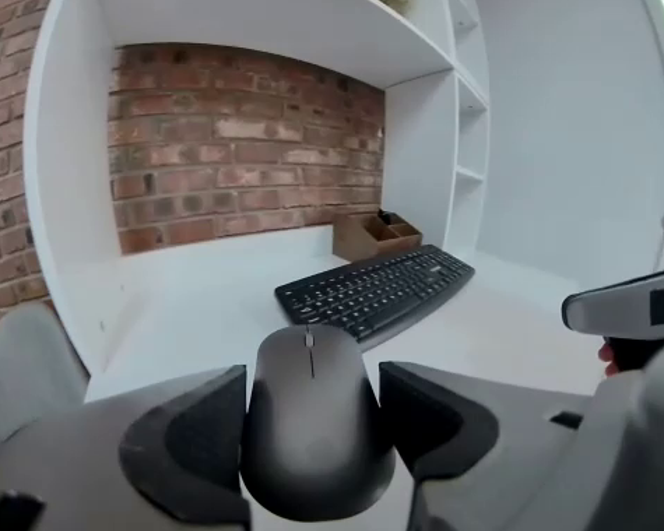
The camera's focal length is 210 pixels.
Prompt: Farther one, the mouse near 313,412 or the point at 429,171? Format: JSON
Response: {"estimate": "point at 429,171"}

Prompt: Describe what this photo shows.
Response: A gripper holds a dark computer mouse between its two jaws, above a white desk. Behind it are a black keyboard and a brown desk organizer, with white shelving around the desk and a brick wall at the back. Part of another gripper-like device, with red fingertips beside it, shows at the right edge.

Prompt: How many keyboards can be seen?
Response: There is one keyboard.

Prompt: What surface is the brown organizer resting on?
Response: A white desk

